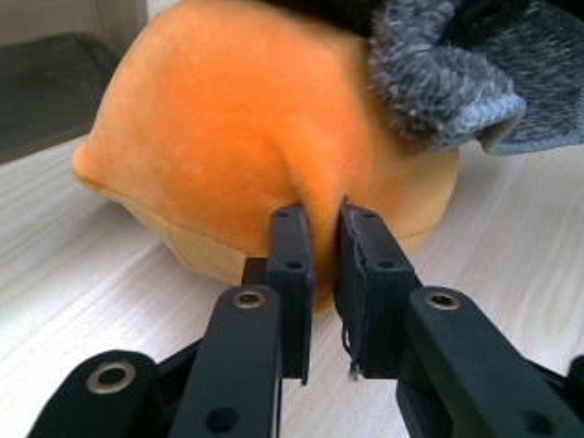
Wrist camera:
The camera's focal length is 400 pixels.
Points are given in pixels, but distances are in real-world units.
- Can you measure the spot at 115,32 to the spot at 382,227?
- Around 27 cm.
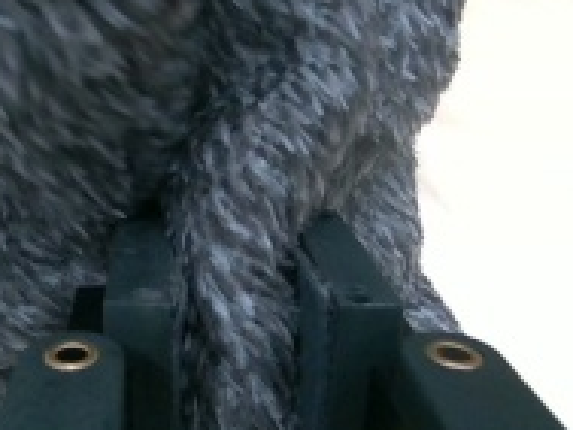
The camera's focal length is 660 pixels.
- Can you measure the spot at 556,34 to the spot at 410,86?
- Around 13 cm.
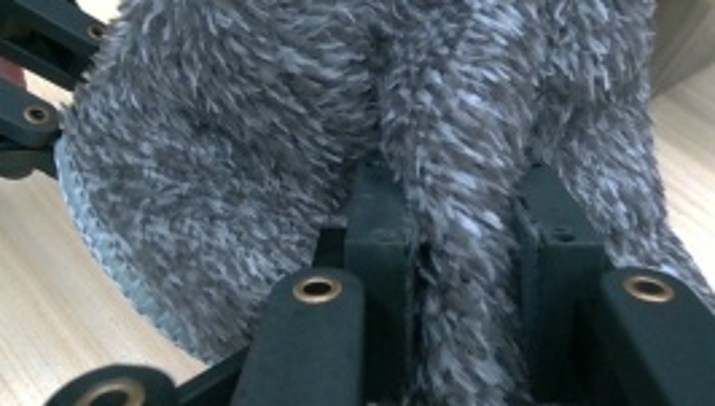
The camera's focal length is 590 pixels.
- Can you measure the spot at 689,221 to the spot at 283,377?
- Around 23 cm.
